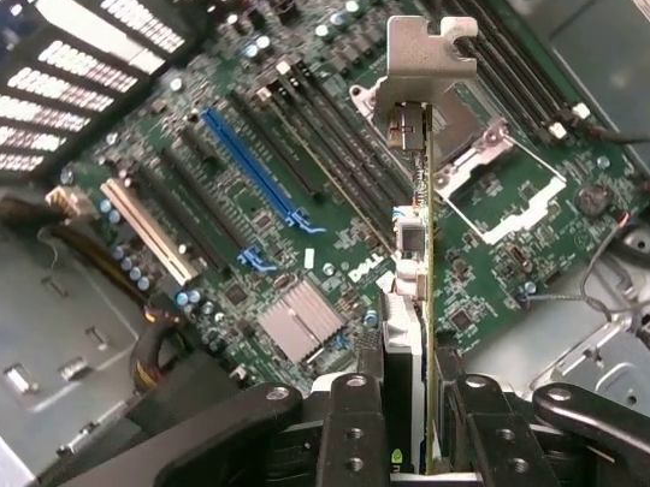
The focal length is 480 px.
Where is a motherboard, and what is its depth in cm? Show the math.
Pixel: (248, 192)
Edge pixels: (221, 20), (480, 340)
Apparent size = sqrt((480 - 221)^2 + (340 - 20)^2) = 412 px
Actual size ≈ 28.5 cm
Distance = focal length * actual size / apparent size = 480 * 28.5 / 412 = 33.2 cm
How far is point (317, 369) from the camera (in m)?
0.329
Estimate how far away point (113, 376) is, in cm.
25.9
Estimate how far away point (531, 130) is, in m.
0.322
